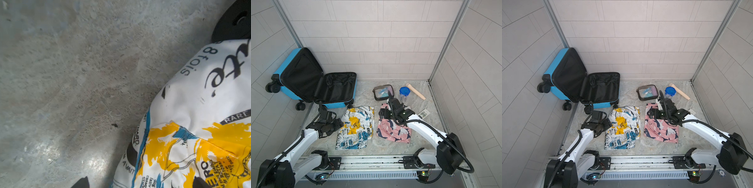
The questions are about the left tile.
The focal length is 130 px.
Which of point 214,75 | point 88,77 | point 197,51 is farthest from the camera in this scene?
point 197,51

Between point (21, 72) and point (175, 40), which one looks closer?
point (21, 72)

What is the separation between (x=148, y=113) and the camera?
0.111m

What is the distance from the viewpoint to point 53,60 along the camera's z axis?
11.2cm

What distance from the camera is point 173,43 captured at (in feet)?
0.440

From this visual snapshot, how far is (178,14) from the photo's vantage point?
0.133 metres

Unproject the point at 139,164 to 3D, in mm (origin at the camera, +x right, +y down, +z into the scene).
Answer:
(12, 57, 108)

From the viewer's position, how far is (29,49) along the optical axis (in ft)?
0.358

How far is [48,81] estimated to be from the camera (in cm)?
11.2

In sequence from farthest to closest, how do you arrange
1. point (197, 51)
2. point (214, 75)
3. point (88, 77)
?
point (197, 51) > point (88, 77) > point (214, 75)

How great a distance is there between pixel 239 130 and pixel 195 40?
9.5 cm

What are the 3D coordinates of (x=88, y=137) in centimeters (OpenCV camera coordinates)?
(-3.2, 3.7, 12.1)

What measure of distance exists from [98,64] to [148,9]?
6.7 cm

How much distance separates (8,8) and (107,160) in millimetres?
130

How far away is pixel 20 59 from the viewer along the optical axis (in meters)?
0.108

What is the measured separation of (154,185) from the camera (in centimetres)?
11.5

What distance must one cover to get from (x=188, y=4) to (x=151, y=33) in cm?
5.1

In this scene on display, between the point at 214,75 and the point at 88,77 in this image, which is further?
the point at 88,77

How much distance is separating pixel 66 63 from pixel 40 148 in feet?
0.225

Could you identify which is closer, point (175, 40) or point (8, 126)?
point (8, 126)

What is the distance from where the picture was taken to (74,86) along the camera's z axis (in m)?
0.117

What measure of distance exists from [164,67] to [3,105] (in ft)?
0.443

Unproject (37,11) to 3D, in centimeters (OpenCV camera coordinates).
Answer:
(-6.1, -5.5, 10.9)
